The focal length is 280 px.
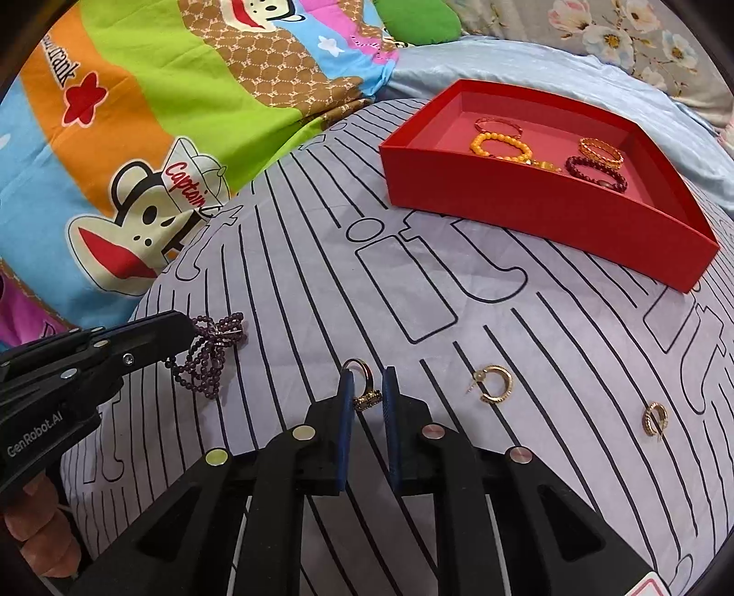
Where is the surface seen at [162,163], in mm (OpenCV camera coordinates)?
(-247, -174, 241)

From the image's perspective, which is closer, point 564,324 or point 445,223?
point 564,324

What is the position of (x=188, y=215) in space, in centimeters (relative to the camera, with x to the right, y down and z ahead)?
(-22.2, -11.4, 28.6)

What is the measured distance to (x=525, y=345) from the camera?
12.2cm

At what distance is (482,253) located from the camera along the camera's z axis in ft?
0.52

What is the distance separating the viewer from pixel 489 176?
0.450ft

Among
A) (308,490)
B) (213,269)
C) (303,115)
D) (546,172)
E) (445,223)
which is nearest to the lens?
(308,490)

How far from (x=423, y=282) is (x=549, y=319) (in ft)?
0.24

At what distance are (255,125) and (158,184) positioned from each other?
14.9 centimetres

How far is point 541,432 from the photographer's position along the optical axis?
9.9cm

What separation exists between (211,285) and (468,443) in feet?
0.66

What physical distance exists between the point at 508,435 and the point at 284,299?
0.14 metres

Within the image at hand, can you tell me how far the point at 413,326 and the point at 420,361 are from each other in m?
0.02

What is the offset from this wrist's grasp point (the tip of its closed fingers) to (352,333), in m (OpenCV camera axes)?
(-0.010, -0.023, 0.018)

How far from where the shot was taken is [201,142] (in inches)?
10.41

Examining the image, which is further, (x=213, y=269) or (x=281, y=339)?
(x=213, y=269)

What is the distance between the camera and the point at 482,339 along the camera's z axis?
0.13 m

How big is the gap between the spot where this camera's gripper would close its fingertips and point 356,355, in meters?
0.02

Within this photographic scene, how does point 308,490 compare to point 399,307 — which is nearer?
point 308,490

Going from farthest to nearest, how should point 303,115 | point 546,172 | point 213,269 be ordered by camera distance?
point 303,115
point 213,269
point 546,172

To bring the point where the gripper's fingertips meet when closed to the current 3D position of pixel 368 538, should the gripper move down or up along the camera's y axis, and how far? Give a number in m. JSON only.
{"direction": "down", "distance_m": 0.059}

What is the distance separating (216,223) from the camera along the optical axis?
0.791 ft

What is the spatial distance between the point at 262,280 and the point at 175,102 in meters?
0.31

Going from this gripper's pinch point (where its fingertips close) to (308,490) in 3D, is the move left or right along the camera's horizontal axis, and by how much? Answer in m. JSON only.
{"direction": "left", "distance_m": 0.017}

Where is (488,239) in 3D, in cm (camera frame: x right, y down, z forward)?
(7.4, -4.3, 16.2)

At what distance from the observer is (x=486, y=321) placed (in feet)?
0.44

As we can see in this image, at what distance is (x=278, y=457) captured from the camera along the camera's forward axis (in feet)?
0.22
